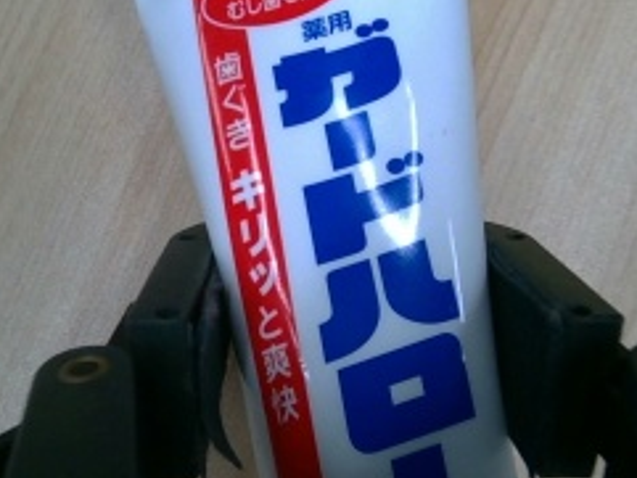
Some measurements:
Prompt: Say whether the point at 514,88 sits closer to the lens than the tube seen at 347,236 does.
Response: No.

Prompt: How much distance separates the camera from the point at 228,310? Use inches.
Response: 3.1 in.

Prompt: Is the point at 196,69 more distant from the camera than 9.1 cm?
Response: No.

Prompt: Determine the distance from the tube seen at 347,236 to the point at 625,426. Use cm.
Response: 3.8 cm.

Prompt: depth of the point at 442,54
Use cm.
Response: 7.2 cm.

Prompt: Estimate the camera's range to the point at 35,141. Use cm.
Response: 11.1 cm.

